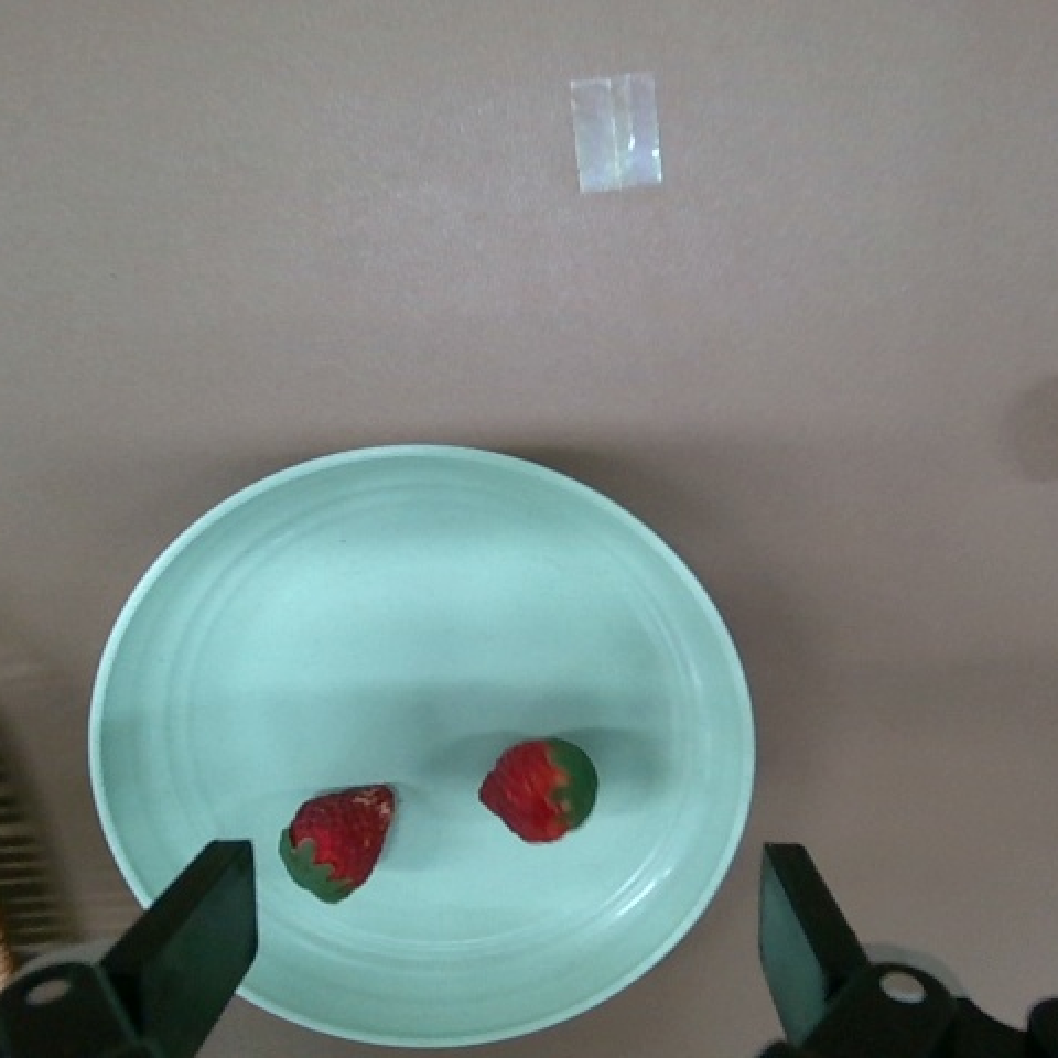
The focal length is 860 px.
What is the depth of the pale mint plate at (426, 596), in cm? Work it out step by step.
Actual size ≈ 19.3 cm
Edge pixels: (192, 527), (658, 961)
Size in pixels = √((658 - 192)² + (961 - 527)²) = 637 px
Distance from the camera = focal length × actual size / size in pixels = 860 × 19.3 / 637 = 26.1 cm
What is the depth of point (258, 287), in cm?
24.5
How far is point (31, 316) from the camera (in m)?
0.24
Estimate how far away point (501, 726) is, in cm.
27.3
